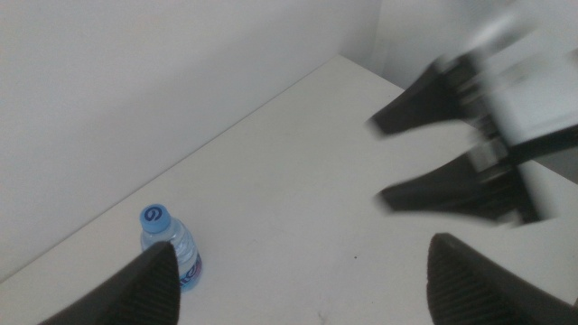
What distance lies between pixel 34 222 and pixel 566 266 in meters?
0.77

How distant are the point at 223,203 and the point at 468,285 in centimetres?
62.8

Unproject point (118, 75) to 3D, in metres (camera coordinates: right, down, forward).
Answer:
(-0.229, -0.118, 0.552)

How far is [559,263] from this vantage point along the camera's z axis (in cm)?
59.9

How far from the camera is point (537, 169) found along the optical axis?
28.18 inches

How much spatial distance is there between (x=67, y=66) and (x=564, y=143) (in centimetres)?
50.6

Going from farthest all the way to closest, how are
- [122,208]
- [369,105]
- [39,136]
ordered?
1. [369,105]
2. [122,208]
3. [39,136]

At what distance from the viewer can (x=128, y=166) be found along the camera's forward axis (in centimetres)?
66.1

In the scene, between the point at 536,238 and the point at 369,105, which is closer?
the point at 536,238

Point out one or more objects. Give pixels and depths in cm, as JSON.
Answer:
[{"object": "bottle", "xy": [185, 243], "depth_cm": 51.8}]

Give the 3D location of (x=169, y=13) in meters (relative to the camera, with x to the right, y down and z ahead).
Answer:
(-0.162, -0.202, 0.556)

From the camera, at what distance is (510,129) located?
225 millimetres

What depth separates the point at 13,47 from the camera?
0.44 m

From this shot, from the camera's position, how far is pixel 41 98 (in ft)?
1.61

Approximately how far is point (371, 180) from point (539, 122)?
0.49 metres

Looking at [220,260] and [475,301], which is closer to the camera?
[475,301]

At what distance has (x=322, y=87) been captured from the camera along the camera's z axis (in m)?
0.87

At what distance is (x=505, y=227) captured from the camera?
25.21 inches
